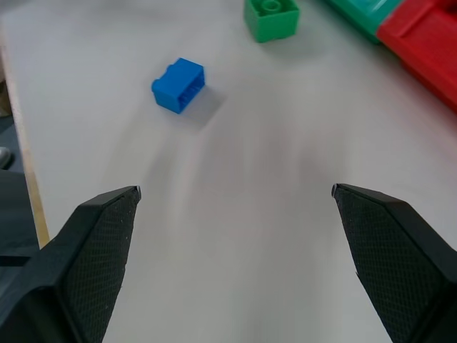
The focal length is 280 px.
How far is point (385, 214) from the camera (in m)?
0.072
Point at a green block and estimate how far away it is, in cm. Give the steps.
Location: (272, 19)
Edges: (245, 21), (297, 21)
Apparent size = 297 - 245 = 52 px
True size ≈ 3.8 cm
Depth = focal length * true size / apparent size = 280 * 3.8 / 52 = 20.5 cm
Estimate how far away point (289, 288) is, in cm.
13.1
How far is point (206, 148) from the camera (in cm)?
16.8
